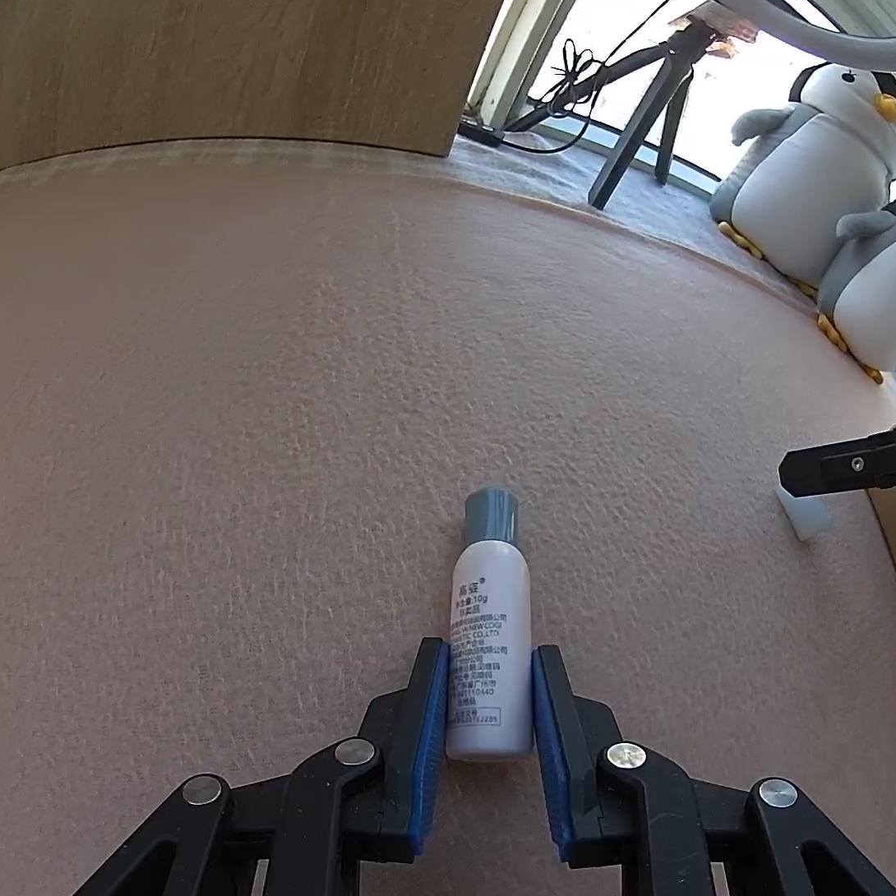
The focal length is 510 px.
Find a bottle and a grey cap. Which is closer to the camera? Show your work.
Bottle: pixel (487, 724), depth ≈ 10.6 cm
Grey cap: pixel (492, 509), depth ≈ 14.3 cm
Comparison: 10.6 < 14.3
Answer: bottle
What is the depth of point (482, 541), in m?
0.13
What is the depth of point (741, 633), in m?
0.17
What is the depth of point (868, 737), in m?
0.17
